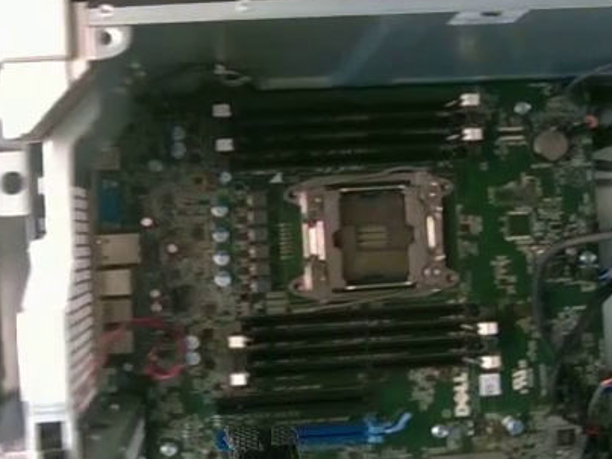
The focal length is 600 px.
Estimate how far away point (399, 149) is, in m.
0.36
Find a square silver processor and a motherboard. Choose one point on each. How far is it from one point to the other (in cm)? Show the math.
Square silver processor: at (371, 226), depth ≈ 36.1 cm
Motherboard: at (314, 256), depth ≈ 35.8 cm
Offset across the image ≈ 4.0 cm
Depth offset = 36.1 - 35.8 = 0.3 cm
Distance = √(offset across the image² + depth offset²) = √(4.0² + 0.3²) = 4.0 cm
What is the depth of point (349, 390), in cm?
35.9
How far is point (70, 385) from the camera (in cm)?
21.0
